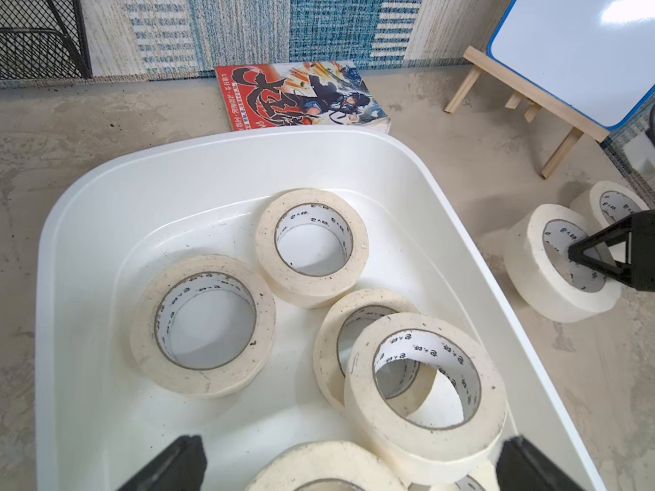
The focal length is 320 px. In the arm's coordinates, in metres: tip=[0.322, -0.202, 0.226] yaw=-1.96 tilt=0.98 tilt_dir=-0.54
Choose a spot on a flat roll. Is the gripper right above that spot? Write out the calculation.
Flat roll: pixel (323, 468)
Where the gripper would land: (317, 453)
Gap right in the image ≈ 0.004 m
Gap up in the image ≈ -0.007 m
Image right, in the arm's axes = (cos(yaw), sin(yaw)) = (cos(-1.96), sin(-1.96)) = (-0.379, -0.925)
Image up, in the arm's axes = (-sin(yaw), cos(yaw)) = (0.925, -0.379)
Move = gap right × image right + gap up × image up = 0.004 × (-0.379, -0.925) + (-0.007) × (0.925, -0.379) = (-0.008, -0.001) m
New position = tip + move = (0.322, -0.202) + (-0.008, -0.001) = (0.314, -0.203) m
Distance to move = √((-0.008)² + (-0.001)²) = 0.008 m
Lined up (within 0.02 m)? 0.008 < 0.02, so yes
